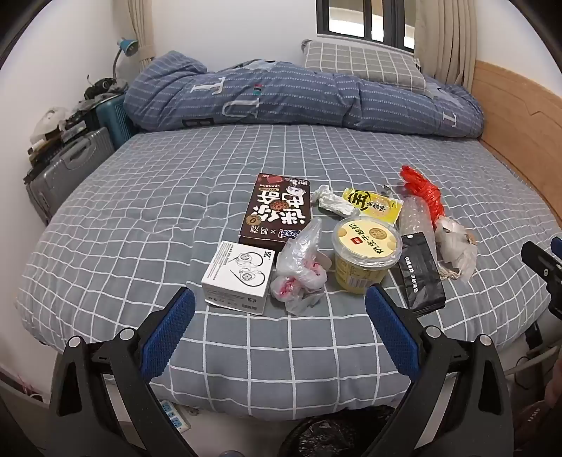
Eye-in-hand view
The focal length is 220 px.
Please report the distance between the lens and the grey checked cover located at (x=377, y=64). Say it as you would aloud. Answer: twenty-nine inches
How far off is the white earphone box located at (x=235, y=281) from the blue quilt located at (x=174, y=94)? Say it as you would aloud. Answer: thirty-seven inches
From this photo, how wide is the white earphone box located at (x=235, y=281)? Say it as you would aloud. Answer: three inches
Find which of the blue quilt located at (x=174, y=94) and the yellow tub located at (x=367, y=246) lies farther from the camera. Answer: the blue quilt
